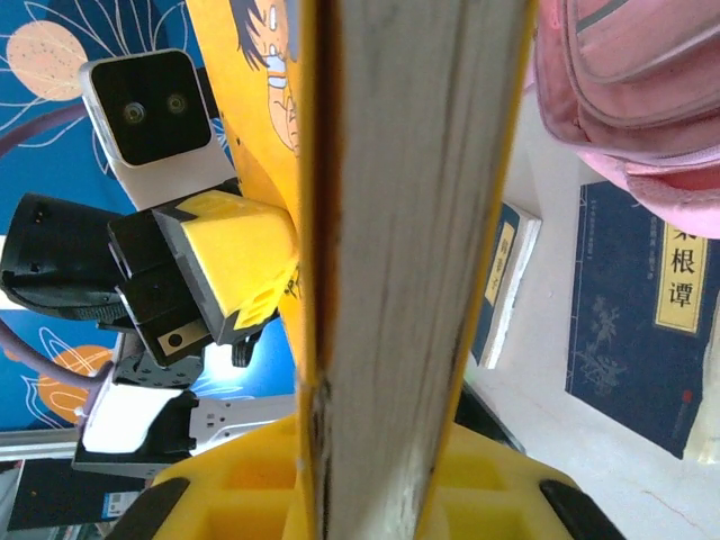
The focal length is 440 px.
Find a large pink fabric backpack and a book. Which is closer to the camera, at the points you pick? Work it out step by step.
Large pink fabric backpack: pixel (626, 68), depth ≈ 27.8 cm
Book: pixel (519, 227), depth ≈ 45.9 cm
Compare the depths: 27.8 < 45.9
Closer to the camera: large pink fabric backpack
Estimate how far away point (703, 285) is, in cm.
28.0
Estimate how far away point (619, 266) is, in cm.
34.5
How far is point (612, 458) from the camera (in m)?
0.351
